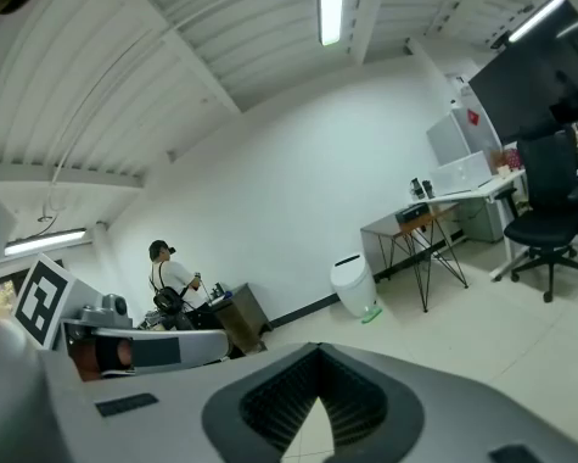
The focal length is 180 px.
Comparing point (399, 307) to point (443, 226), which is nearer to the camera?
point (399, 307)

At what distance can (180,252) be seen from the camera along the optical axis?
2481 millimetres

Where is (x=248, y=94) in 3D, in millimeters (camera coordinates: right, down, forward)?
(-538, -1714, 2088)

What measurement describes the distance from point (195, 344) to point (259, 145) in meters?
2.385

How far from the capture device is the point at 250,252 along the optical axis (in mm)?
2302

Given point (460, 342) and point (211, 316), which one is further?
point (211, 316)

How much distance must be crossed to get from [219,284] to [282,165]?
1.741m

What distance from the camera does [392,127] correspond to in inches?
75.30

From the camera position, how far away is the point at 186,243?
96.46 inches

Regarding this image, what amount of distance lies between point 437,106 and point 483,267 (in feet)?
6.968

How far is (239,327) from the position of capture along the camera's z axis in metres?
1.867

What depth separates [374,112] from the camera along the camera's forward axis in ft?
6.365

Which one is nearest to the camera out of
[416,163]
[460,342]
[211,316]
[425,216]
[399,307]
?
[460,342]

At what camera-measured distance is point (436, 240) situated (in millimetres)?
1853

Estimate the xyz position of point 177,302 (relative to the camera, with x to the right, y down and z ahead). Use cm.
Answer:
(-103.2, 60.9, 149.0)

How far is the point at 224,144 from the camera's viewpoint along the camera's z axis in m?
2.277

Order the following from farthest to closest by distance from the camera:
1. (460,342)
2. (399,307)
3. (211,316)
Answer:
(211,316)
(399,307)
(460,342)

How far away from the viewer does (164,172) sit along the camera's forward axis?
8.061 feet

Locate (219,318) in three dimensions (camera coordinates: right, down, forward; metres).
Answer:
(-0.793, 0.937, 1.865)

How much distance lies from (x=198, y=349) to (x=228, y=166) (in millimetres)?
2448

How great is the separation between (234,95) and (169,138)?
1011 millimetres

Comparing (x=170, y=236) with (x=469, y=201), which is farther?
(x=170, y=236)

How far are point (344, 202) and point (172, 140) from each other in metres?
2.445
